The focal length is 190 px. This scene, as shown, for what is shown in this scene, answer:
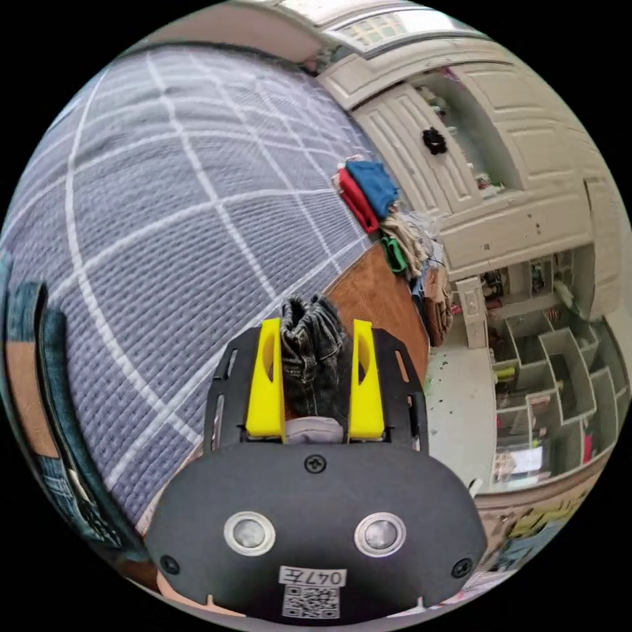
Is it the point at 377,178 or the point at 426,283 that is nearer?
the point at 377,178

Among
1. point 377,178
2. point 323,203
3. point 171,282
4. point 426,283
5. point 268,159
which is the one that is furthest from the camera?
point 426,283

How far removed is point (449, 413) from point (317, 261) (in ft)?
7.800

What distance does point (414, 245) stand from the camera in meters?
0.951

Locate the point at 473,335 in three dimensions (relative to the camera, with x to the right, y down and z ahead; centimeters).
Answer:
(212.5, 21.0, 198.3)

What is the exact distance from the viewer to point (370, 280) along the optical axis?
717 mm

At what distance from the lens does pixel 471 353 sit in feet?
6.845

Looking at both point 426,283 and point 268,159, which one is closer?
point 268,159

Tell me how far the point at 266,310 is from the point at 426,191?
1.938 meters

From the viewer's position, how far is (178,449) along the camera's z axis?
0.566ft

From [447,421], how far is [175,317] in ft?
8.371

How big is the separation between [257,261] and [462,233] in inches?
80.47

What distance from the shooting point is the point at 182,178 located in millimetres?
237

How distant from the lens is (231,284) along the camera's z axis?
0.295 m

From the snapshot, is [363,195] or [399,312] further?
[399,312]

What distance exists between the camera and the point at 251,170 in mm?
366

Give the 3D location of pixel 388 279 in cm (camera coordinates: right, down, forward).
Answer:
(34.3, -19.8, 85.4)

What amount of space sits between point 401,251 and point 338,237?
0.492m

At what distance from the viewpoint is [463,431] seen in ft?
4.692

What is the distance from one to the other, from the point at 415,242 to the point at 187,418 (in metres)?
1.240

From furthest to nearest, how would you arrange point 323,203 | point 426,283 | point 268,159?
1. point 426,283
2. point 323,203
3. point 268,159

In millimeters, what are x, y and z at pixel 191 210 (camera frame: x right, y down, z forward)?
(-231, -199, 253)

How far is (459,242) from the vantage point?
4.826ft
